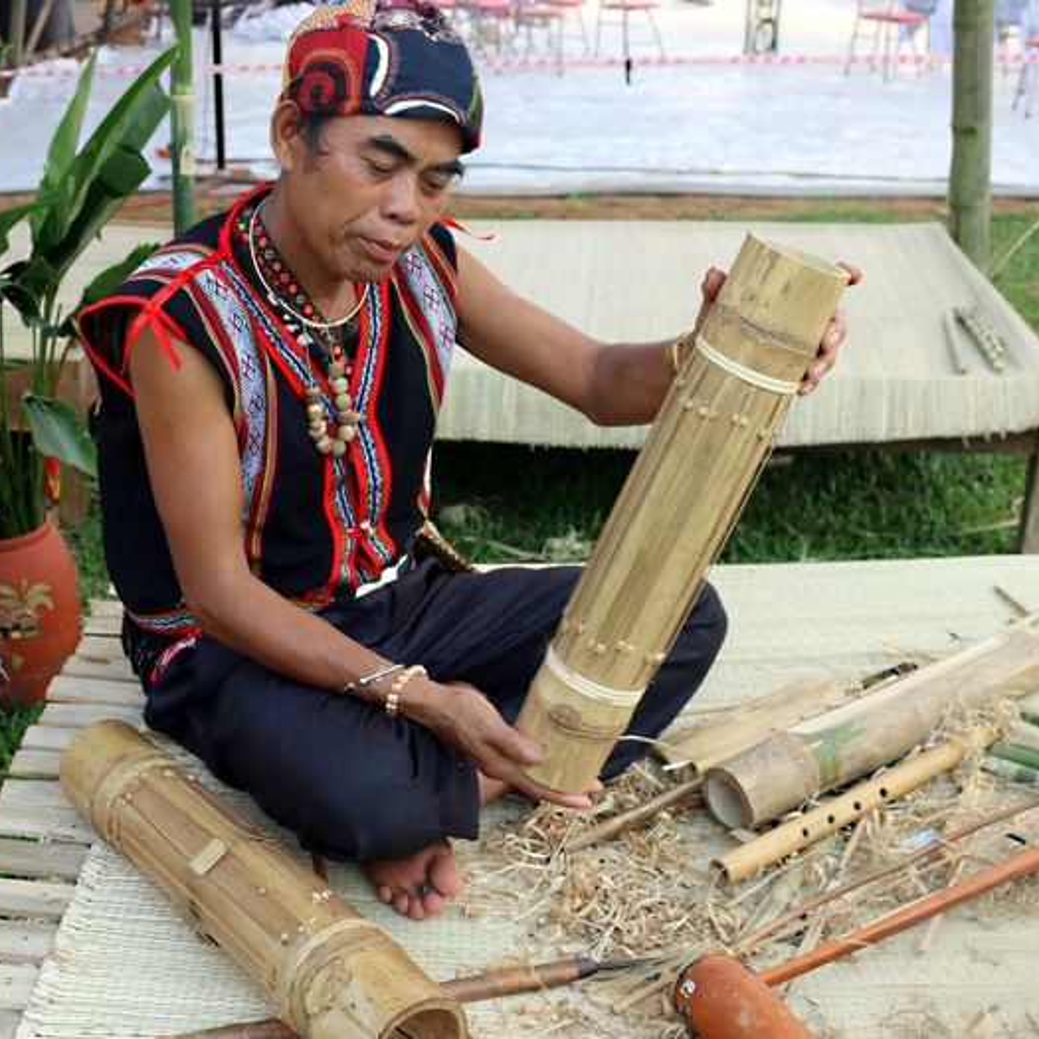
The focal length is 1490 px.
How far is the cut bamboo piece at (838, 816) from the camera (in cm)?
220.5
